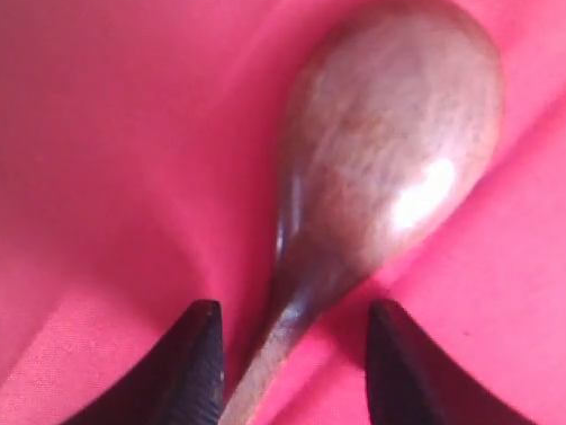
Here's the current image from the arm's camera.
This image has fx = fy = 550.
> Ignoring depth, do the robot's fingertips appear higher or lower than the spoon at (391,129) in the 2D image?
lower
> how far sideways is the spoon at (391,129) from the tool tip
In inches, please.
0.7 inches to the right
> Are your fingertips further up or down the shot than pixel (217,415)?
up
